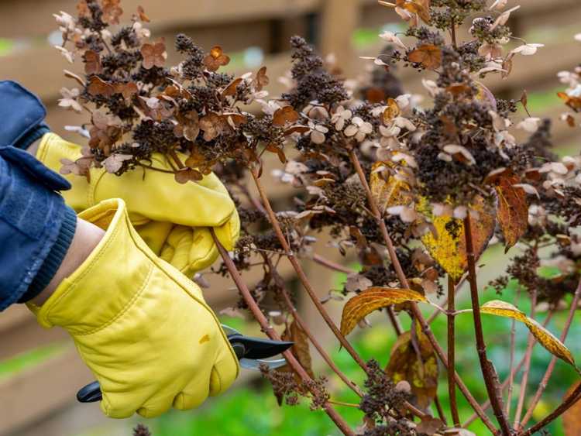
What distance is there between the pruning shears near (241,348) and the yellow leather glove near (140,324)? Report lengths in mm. 122 mm
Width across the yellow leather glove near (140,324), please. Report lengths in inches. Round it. 5 in
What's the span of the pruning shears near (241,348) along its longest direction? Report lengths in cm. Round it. 20 cm
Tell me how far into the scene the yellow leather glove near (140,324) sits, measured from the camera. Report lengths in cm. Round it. 107 cm
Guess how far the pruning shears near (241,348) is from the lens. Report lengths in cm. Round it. 116 cm
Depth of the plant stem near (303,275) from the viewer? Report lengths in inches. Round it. 43 in
